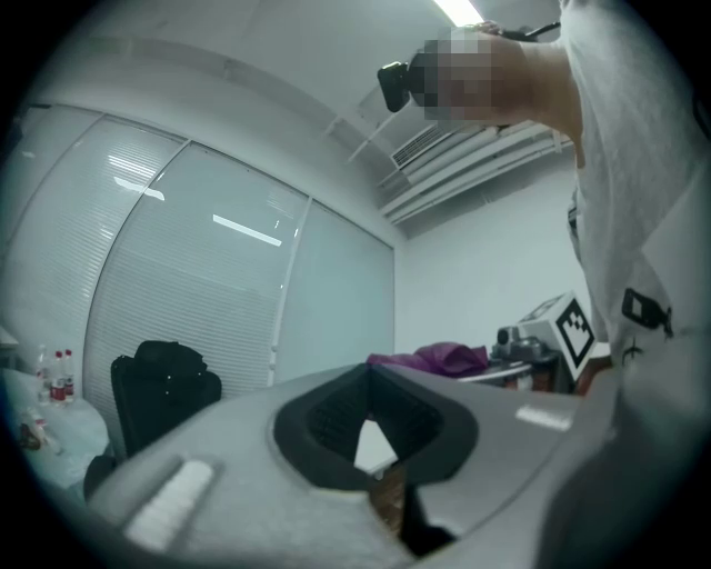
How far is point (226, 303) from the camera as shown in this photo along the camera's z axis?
80.7 centimetres

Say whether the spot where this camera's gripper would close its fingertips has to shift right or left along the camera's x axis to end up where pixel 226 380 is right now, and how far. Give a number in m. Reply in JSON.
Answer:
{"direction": "left", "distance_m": 0.754}

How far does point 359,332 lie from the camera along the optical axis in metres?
1.381

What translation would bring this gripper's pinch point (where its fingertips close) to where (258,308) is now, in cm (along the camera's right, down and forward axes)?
(-63.9, 10.7, 81.7)

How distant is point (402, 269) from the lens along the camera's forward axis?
1989mm

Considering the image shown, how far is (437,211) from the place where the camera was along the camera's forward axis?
2034 mm

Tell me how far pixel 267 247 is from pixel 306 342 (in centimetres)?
70.2

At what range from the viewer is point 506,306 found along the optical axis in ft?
3.658

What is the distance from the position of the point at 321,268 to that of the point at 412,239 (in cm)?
141.5

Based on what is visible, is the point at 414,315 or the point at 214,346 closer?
the point at 214,346

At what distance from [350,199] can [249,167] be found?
3.330ft

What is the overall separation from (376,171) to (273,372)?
257.3cm

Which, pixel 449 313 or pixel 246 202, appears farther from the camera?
pixel 449 313

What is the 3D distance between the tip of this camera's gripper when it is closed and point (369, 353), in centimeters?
140.5

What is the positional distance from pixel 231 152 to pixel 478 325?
2451mm

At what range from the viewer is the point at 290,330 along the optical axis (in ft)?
3.364

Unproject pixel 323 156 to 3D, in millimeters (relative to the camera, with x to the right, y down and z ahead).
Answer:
(-418, -1402, 1587)

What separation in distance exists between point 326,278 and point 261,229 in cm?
59.4

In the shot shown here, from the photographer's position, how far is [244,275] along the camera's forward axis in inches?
35.96

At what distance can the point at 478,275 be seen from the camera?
138.5cm

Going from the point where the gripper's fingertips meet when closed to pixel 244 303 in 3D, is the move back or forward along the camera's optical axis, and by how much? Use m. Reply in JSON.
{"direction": "forward", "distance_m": 0.769}

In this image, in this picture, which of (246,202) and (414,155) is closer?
(246,202)

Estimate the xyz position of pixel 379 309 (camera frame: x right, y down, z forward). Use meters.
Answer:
(0.173, 0.264, 1.598)

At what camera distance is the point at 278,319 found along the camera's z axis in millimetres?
985

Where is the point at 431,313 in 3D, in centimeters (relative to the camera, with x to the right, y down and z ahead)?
(69.7, 31.7, 158.4)

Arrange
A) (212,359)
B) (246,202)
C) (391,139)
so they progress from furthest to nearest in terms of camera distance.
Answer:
(391,139), (246,202), (212,359)

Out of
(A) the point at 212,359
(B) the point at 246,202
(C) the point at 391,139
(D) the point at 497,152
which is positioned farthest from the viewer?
(C) the point at 391,139
